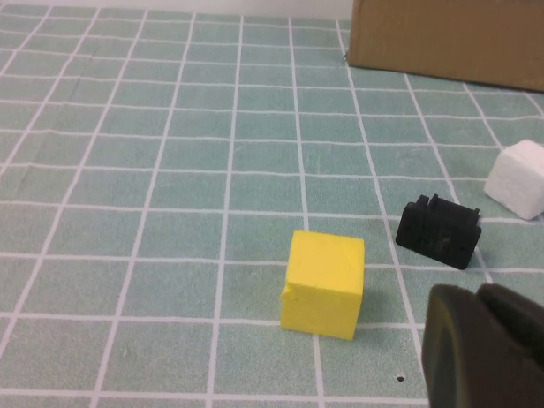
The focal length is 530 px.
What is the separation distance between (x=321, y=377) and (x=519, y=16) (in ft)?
1.077

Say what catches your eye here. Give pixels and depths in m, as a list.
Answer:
- white cube (520, 177): 0.320 m
- yellow cube (322, 283): 0.237 m

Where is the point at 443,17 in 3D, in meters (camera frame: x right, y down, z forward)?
(0.135, -0.147, 0.431)

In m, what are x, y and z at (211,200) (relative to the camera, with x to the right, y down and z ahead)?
(-0.038, -0.002, 0.332)

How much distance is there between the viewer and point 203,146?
14.87 inches

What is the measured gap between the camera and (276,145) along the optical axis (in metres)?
0.383

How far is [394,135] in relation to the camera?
0.398 meters

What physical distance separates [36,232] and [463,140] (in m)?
0.294

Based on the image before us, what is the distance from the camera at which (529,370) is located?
0.075 m

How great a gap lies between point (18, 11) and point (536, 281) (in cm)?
52.8

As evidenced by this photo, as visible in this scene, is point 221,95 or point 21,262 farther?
point 221,95

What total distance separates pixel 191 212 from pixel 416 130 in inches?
7.35

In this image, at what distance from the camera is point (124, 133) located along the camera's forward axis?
0.386 m

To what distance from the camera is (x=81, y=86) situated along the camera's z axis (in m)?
0.435

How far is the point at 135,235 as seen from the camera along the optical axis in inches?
12.01

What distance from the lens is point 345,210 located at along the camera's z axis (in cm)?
33.0

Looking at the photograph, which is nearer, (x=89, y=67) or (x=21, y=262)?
(x=21, y=262)

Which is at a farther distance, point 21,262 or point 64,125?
point 64,125
